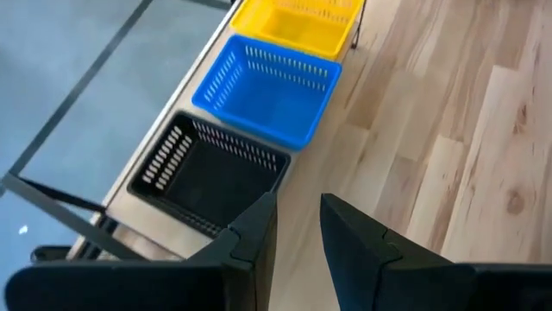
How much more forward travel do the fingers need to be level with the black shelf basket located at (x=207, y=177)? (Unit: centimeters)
roughly 25.6 centimeters
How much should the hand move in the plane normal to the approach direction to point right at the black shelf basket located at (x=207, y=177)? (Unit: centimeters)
left 10.8 centimeters and down 10.0 centimeters
